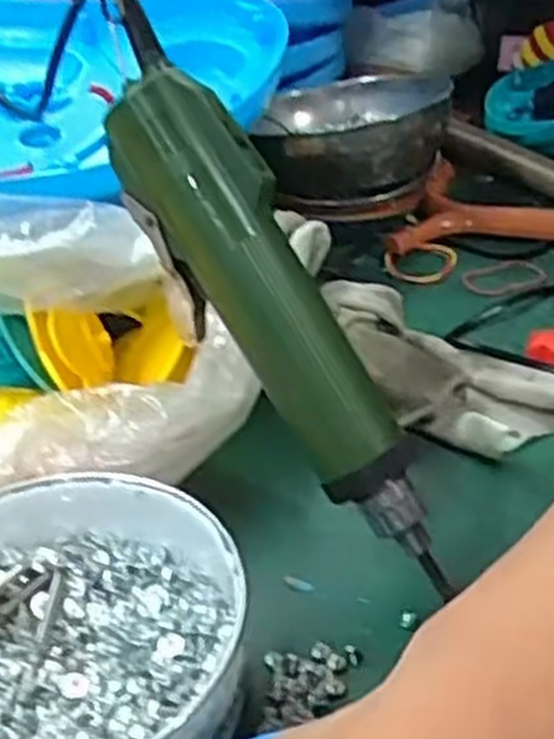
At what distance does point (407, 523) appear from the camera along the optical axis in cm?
38.9

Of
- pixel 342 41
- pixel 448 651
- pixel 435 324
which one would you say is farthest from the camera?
pixel 342 41

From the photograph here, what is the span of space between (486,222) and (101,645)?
39.0 cm

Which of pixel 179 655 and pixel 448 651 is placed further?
pixel 179 655

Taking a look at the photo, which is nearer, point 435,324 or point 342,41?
point 435,324

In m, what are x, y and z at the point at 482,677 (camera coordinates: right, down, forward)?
(0.049, 0.074, 0.223)

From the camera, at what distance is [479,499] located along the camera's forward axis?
46.2cm

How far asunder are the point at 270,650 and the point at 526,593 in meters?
0.173

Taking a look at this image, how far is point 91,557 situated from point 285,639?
0.089m

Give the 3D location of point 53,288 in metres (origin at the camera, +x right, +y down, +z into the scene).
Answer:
(-0.105, -0.038, 0.452)

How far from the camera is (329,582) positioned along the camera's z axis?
0.417 m

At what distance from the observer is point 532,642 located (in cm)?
22.3

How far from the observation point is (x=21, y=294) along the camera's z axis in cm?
45.4

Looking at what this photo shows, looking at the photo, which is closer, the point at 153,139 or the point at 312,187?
the point at 153,139

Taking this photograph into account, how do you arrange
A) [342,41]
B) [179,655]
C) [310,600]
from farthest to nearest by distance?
[342,41]
[310,600]
[179,655]

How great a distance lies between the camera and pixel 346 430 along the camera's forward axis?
38.6cm

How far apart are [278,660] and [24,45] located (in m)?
0.373

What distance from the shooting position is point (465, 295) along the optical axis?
1.919ft

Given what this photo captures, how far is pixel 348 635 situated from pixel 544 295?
27.7 cm

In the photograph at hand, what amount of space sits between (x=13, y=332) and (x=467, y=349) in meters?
0.245

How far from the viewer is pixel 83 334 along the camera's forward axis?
0.474 m

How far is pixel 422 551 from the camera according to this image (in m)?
0.393

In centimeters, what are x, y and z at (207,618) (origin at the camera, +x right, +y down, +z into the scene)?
(-2.8, 9.9, 37.5)
